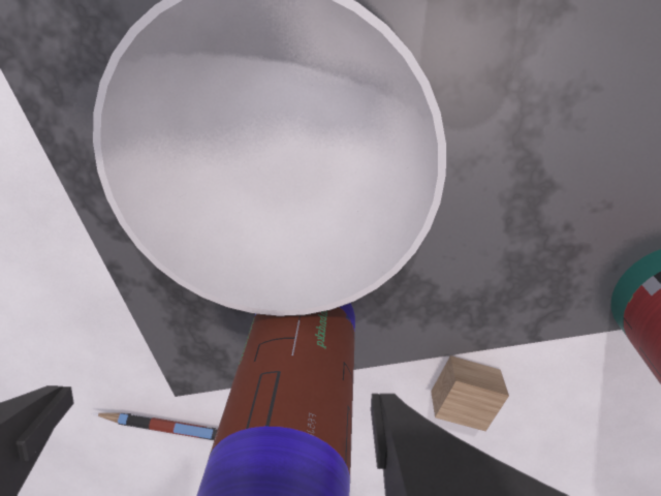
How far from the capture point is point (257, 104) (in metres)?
0.225

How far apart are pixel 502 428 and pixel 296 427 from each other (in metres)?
0.187

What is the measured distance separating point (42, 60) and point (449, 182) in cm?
19.3

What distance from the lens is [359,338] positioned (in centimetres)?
29.0

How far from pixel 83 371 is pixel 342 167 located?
213 millimetres

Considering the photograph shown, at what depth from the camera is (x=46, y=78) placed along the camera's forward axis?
0.230m

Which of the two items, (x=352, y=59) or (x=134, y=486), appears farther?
(x=134, y=486)

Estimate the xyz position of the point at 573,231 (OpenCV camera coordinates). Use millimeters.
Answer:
(120, -8, 250)

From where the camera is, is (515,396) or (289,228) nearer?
(289,228)

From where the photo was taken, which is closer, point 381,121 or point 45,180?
point 381,121

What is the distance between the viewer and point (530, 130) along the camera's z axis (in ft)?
0.746

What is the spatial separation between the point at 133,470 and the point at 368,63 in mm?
322

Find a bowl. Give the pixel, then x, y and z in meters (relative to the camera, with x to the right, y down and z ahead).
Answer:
(270, 150), at (-0.028, -0.045, 0.235)

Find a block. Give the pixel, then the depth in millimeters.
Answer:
(469, 394), 277 millimeters

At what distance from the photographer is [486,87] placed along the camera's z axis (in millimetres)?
220

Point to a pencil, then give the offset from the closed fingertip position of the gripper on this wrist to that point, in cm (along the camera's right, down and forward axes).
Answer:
(160,425), offset (-8.7, 8.3, 22.2)

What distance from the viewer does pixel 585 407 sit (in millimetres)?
306

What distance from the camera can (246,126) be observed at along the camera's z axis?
0.230 metres

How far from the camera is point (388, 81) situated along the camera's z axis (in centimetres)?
20.1

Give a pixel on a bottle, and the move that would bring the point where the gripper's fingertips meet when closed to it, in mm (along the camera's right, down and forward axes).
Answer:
(288,410), offset (7, 30, 84)

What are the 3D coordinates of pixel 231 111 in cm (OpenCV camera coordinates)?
(-4.4, -6.2, 22.7)
